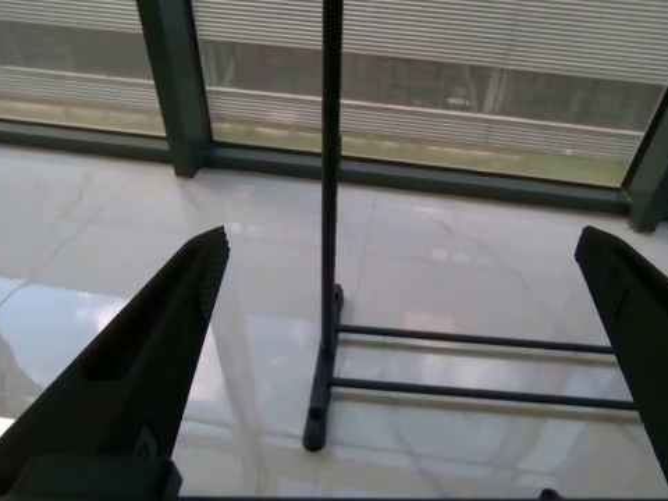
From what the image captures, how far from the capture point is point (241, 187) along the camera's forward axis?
1.37 meters

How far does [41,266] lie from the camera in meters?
1.07

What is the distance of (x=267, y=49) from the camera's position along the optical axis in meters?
1.27

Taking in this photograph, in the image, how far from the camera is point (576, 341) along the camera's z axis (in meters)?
0.99

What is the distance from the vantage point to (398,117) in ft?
4.42

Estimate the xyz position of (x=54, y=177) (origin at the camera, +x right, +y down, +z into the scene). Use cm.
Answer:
(-78.8, -20.8, 133.3)

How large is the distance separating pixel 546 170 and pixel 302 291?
0.89 meters

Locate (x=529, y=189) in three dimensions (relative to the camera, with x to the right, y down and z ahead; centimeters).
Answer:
(60.9, -18.9, 137.2)

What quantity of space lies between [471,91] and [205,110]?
79.1 cm

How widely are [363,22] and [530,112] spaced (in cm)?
54.3

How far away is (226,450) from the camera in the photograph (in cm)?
77.6

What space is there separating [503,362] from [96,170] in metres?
1.23

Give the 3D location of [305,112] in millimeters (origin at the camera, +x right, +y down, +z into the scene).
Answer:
(-83, -416, 1370)

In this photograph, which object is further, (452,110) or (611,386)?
(452,110)

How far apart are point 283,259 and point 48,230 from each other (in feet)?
1.91

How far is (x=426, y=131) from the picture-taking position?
53.62 inches

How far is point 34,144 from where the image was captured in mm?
1445

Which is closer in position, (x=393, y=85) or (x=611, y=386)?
(x=611, y=386)

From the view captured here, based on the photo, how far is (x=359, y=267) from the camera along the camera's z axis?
114.0 cm

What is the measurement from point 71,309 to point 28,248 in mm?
257

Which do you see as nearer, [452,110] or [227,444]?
[227,444]
